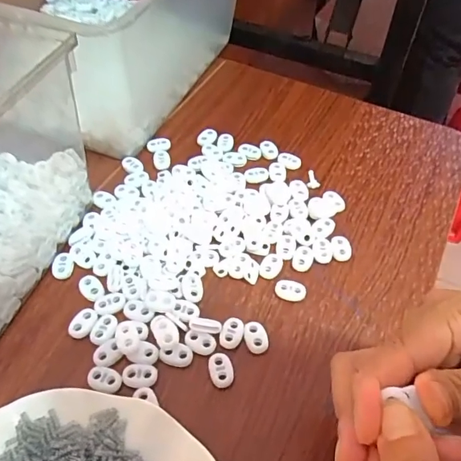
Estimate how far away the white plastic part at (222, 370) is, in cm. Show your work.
Edge pixels: (221, 352), (221, 388)
True size ≈ 2.4 cm
Size in the image = 388 − 352 = 36 px
Focal length ≈ 450 px
Distance = focal length × true size / size in the image = 450 × 2.4 / 36 = 30.0 cm
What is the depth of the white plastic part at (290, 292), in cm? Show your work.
Edge pixels: (274, 287), (306, 295)
True size ≈ 2.4 cm
Size in the image = √((306 − 274)² + (295 − 287)²) = 33 px
Distance = focal length × true size / size in the image = 450 × 2.4 / 33 = 32.7 cm
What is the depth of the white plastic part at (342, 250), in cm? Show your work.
Edge pixels: (341, 235), (341, 261)
True size ≈ 2.1 cm
Size in the image = 261 − 235 = 26 px
Distance = focal length × true size / size in the image = 450 × 2.1 / 26 = 36.3 cm
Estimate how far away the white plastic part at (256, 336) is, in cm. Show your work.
Edge pixels: (256, 321), (256, 354)
True size ≈ 2.3 cm
Size in the image = 354 − 321 = 33 px
Distance = focal length × true size / size in the image = 450 × 2.3 / 33 = 31.4 cm
